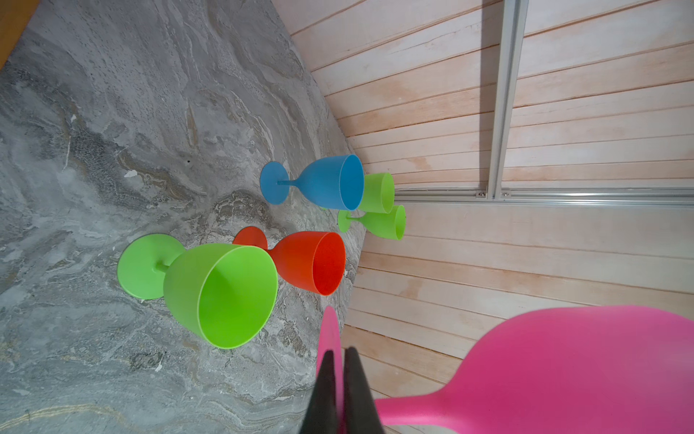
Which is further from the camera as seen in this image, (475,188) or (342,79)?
(475,188)

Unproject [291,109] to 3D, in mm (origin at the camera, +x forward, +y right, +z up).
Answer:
(492, -98, 218)

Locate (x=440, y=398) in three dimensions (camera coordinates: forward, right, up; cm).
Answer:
(10.2, 4.2, -6.8)

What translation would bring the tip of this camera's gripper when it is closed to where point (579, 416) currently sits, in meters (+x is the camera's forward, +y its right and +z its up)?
(-0.011, 0.084, -0.011)

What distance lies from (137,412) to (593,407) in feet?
1.378

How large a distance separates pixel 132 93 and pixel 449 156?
687 mm

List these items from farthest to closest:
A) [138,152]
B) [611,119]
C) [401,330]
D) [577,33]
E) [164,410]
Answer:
[401,330]
[611,119]
[577,33]
[164,410]
[138,152]

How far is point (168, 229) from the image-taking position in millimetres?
311

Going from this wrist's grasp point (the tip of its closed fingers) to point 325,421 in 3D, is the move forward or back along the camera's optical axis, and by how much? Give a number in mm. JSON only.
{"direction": "back", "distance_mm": 32}

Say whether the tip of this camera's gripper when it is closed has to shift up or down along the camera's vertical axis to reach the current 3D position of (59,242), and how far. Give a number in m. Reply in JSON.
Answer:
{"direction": "up", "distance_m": 0.035}

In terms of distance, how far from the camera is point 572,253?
629 mm

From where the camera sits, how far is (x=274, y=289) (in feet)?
0.822

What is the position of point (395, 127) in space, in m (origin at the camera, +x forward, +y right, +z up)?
(0.651, 0.150, 0.243)

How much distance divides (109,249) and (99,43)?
198 millimetres

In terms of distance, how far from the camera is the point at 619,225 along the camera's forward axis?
0.608 m

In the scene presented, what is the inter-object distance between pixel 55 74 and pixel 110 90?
3.8 cm

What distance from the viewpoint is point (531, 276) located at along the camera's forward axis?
648 mm

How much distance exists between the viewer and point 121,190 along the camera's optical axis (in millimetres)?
268

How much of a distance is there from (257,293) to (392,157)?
0.614 meters

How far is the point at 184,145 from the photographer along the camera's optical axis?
1.053 ft

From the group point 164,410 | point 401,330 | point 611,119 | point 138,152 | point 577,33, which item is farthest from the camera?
point 401,330

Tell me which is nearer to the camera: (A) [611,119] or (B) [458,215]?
(A) [611,119]

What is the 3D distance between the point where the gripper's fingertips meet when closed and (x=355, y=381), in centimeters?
2.1

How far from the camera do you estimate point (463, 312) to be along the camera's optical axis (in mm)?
683

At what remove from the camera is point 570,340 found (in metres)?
0.092
